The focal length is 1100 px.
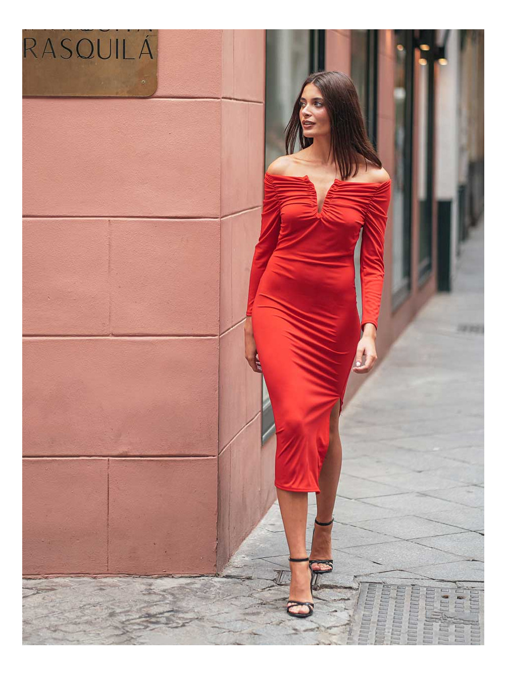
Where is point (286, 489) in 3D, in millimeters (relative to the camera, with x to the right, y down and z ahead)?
(130, 608, 4379)

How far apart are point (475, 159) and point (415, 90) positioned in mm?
16912

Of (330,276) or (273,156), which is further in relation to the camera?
(273,156)

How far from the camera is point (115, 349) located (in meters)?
4.74

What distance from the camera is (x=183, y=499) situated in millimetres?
4836

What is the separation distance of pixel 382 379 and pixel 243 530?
4530 millimetres

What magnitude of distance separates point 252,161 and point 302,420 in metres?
1.56

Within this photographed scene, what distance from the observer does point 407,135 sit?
1255 cm

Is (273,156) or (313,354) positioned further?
(273,156)

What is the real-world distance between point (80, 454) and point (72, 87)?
1569mm

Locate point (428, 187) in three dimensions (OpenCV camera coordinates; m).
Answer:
(2.35, -2.02, 14.73)

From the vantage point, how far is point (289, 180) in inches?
173

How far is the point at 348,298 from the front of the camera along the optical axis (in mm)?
4516

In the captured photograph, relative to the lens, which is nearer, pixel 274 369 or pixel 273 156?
pixel 274 369

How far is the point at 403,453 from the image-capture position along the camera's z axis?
714cm

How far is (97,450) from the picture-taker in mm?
4797

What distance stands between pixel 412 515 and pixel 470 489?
0.64m

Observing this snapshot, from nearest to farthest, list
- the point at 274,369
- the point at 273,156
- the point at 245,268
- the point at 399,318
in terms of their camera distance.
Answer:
the point at 274,369 → the point at 245,268 → the point at 273,156 → the point at 399,318

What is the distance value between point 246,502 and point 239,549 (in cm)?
25

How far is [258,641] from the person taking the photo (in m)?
4.11

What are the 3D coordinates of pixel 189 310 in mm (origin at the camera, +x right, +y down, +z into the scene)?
(-275, -117, 4727)

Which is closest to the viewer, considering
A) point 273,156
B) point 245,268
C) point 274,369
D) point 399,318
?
point 274,369

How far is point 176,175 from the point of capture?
4.64 metres
